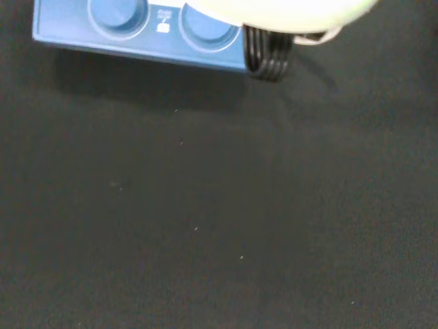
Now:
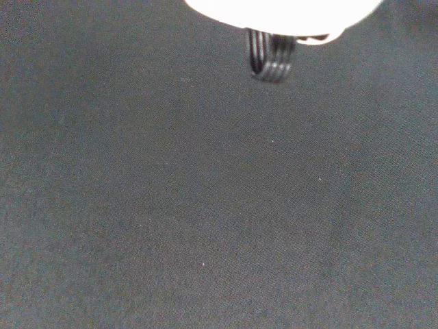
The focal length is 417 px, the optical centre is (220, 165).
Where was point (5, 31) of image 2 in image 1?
out of view
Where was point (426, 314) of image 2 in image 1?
out of view
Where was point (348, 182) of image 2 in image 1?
[264, 253]
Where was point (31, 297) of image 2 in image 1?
out of view
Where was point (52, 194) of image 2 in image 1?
out of view
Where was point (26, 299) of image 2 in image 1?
out of view
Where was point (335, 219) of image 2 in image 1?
[257, 289]
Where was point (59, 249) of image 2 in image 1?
out of view
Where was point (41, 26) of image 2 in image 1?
out of view
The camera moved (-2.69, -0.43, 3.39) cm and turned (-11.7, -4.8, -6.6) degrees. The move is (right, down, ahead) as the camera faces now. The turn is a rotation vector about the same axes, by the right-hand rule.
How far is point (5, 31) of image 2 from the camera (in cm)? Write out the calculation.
Match in image 1: out of view, so can't triangulate
Depth ≈ 26.3 cm
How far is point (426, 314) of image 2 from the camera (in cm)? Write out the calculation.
Match in image 1: out of view, so can't triangulate
Depth ≈ 24.6 cm
